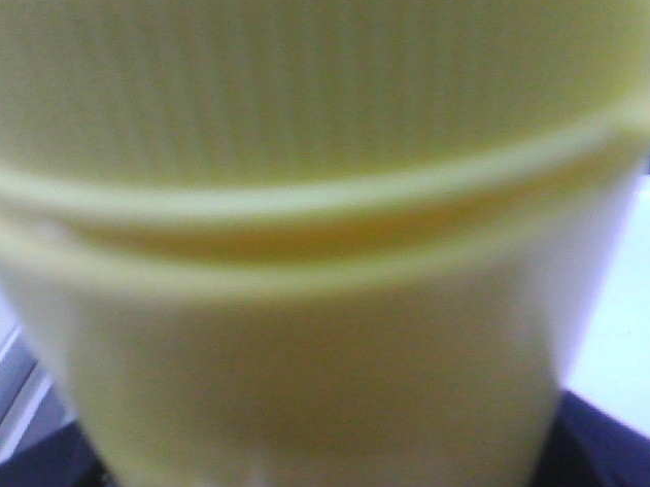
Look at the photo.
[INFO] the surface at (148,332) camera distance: 8.7 cm
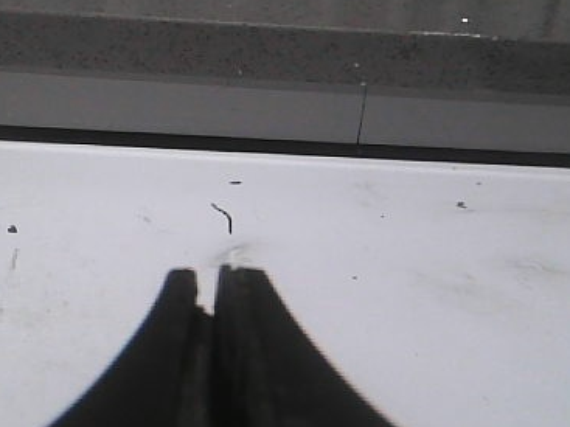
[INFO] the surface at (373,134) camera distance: 55.2 cm
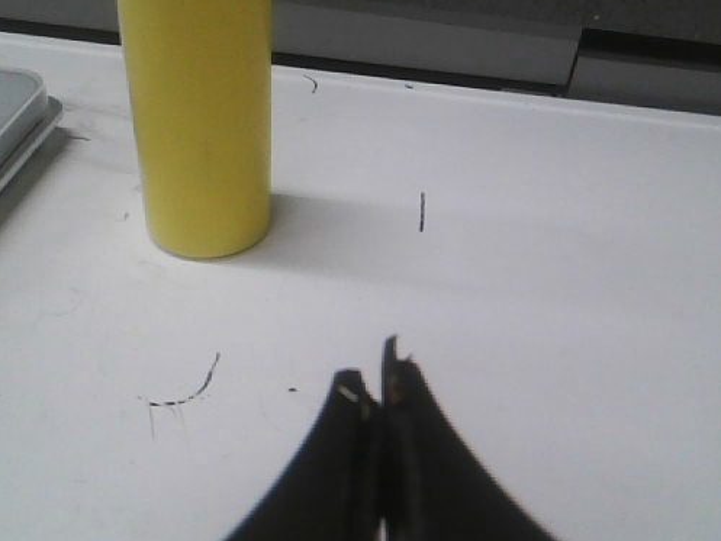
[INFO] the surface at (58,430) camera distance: 27.0 cm
